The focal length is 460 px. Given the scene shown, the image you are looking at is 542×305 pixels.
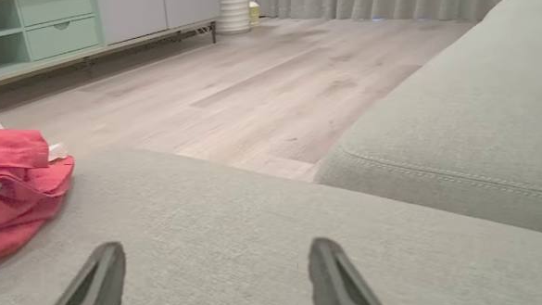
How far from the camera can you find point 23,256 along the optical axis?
0.30m

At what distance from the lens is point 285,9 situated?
4.04 meters

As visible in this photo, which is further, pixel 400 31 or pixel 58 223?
pixel 400 31

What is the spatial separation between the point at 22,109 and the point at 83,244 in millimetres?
1977

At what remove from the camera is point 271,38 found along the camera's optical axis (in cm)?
327.4

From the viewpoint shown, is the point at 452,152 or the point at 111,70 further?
the point at 111,70

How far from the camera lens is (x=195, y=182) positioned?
0.42m

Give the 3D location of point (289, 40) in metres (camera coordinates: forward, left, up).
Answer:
(3.167, -0.109, 0.723)

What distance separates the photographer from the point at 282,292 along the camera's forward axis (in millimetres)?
253

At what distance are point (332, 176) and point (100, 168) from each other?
0.900 ft

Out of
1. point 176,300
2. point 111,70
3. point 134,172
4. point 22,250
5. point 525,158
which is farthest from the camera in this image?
point 111,70

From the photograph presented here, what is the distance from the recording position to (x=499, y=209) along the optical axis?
1.558ft

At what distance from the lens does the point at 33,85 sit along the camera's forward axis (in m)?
2.39

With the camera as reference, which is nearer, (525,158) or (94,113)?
(525,158)

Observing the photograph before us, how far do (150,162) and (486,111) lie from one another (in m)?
0.39

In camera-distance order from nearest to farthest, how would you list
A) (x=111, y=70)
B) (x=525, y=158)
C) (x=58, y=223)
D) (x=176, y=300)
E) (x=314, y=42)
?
1. (x=176, y=300)
2. (x=58, y=223)
3. (x=525, y=158)
4. (x=111, y=70)
5. (x=314, y=42)

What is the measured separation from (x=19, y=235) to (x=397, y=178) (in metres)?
0.39

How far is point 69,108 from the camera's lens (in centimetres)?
199.1

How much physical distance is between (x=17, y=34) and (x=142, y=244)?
2091 mm

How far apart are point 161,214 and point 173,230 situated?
0.100 feet

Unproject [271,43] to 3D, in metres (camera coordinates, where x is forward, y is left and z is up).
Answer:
(3.080, 0.011, 0.690)

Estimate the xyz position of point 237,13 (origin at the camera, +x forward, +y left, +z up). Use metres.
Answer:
(3.451, 0.252, 0.988)

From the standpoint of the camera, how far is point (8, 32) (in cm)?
199.3
